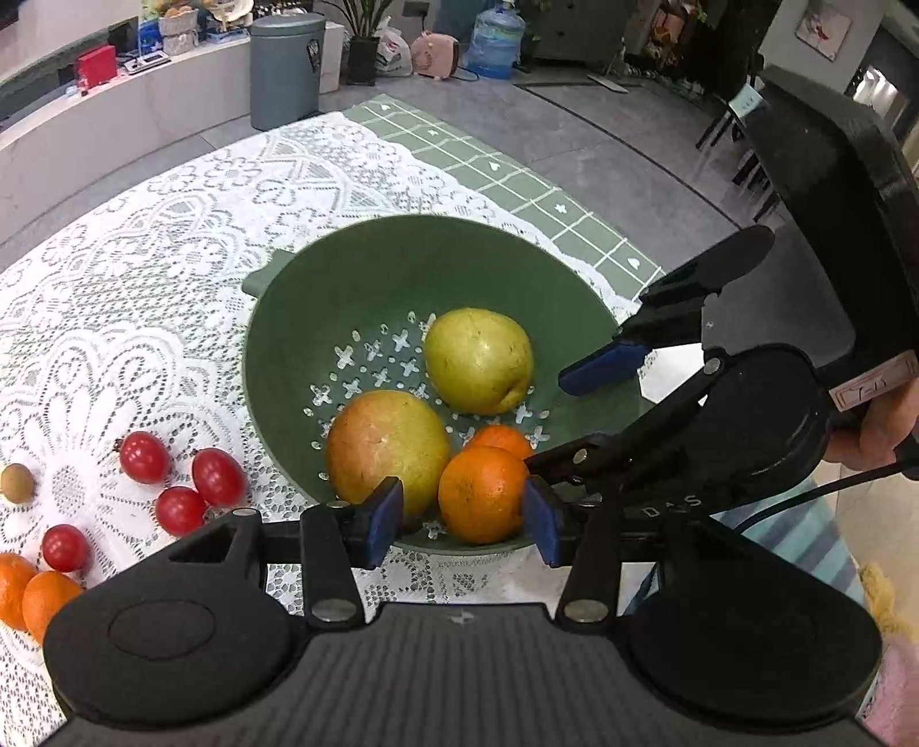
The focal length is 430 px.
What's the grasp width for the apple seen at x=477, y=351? 6.3 cm
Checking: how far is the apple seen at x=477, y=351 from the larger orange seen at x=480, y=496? 8.5 cm
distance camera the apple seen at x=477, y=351 23.1 cm
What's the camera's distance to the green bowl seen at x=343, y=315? 26.1 cm
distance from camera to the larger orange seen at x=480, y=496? 17.5 cm
